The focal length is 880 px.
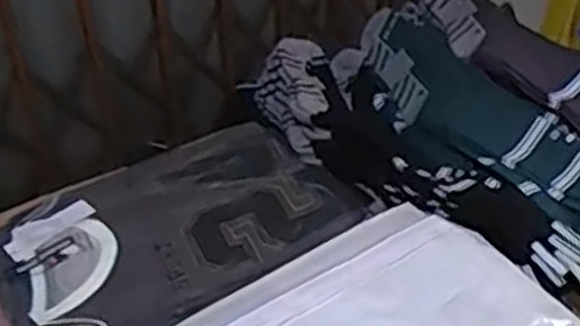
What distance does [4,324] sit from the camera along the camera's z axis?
94.3 centimetres

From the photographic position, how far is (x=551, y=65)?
3.957ft

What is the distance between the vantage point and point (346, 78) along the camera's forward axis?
4.062ft

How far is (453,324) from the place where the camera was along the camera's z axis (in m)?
0.823

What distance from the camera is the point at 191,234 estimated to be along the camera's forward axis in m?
0.996

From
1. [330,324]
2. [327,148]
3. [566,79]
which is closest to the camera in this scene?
[330,324]

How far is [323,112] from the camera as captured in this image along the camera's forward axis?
1.064 metres

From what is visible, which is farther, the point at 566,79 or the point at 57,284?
the point at 566,79

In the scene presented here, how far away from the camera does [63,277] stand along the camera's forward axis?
970mm

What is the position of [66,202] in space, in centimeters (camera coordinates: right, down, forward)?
(-26.6, 4.6, 106.4)

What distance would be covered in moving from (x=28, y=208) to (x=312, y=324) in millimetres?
436

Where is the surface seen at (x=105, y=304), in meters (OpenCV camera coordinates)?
(-0.190, 0.146, 0.922)

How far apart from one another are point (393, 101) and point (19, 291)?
0.546 metres

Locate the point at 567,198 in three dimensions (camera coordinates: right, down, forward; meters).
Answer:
(0.328, 0.042, 1.029)

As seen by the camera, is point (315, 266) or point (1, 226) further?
point (1, 226)

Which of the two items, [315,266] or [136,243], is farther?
[136,243]

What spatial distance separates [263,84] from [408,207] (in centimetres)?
32.5

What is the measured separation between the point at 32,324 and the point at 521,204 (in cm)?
55.2

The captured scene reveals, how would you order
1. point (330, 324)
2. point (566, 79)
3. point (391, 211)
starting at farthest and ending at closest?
point (566, 79) → point (391, 211) → point (330, 324)

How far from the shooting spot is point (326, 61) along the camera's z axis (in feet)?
4.086

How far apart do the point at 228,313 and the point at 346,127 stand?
0.977ft

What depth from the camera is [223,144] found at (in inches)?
44.42

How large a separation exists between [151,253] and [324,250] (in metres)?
0.195
